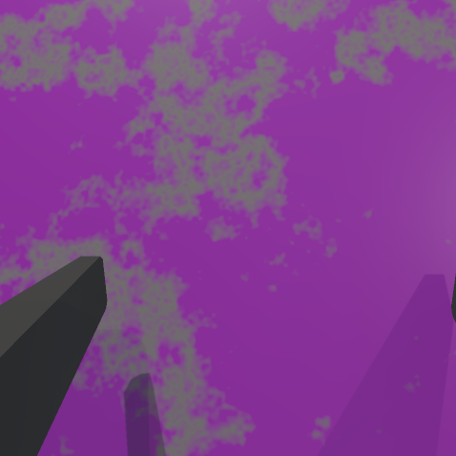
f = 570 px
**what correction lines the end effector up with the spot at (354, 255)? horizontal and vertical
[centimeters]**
Right: 1.8 cm / up: 0.2 cm

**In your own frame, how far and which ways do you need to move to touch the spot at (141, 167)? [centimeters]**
Left: 3.6 cm / up: 1.9 cm / forward: 2.6 cm

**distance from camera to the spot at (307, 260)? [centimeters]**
14.0 cm

